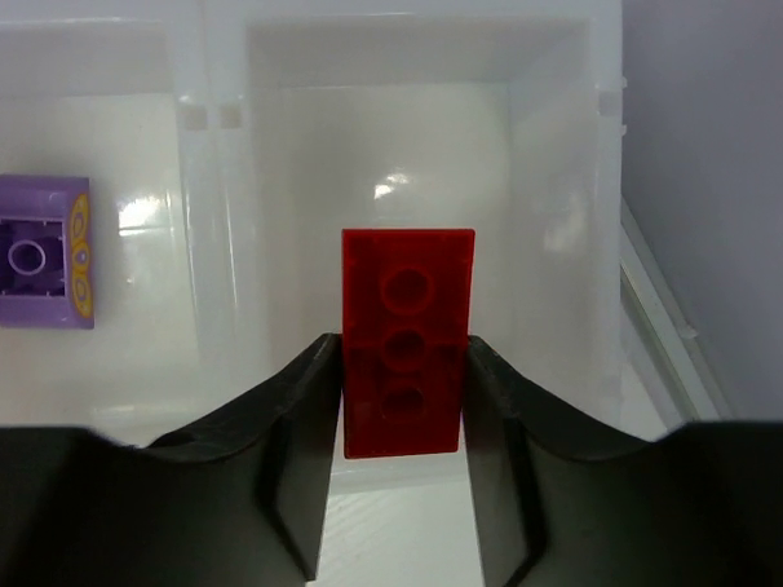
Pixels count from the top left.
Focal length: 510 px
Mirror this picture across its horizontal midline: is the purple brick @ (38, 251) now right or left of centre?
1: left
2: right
1: left
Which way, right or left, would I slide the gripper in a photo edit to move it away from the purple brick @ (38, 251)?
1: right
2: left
1: right
